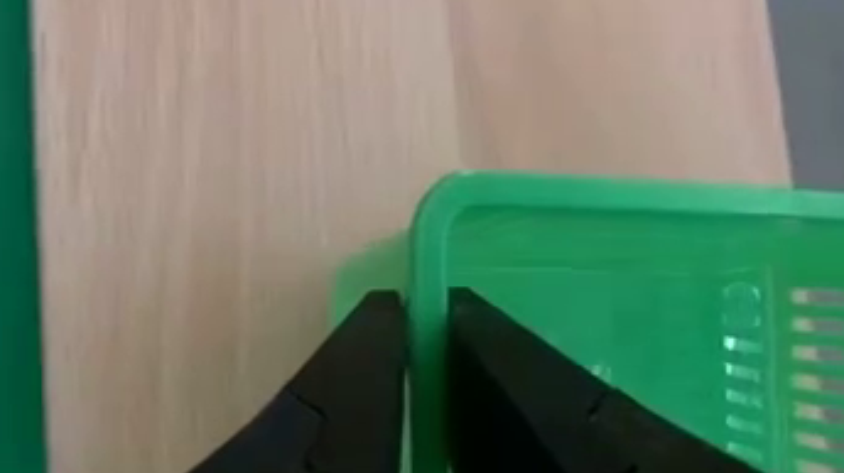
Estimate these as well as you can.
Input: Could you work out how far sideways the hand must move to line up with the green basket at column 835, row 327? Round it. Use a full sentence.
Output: Relative to the jaws, the side-to-side position of the green basket is 0.09 m right.
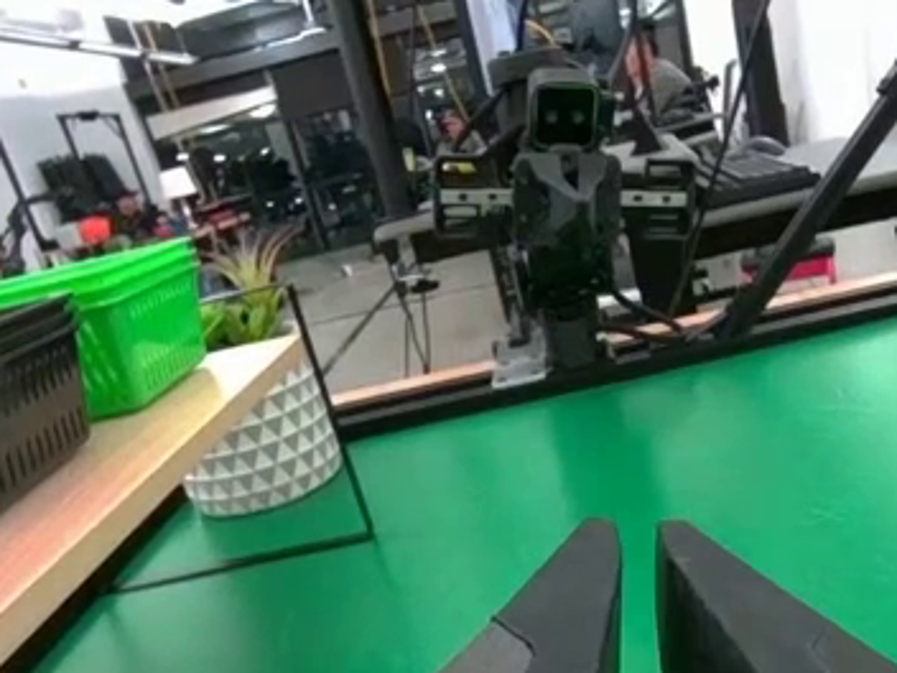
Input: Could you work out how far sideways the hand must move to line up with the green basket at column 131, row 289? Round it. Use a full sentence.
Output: Relative to the jaws, the side-to-side position of the green basket is 0.22 m left.
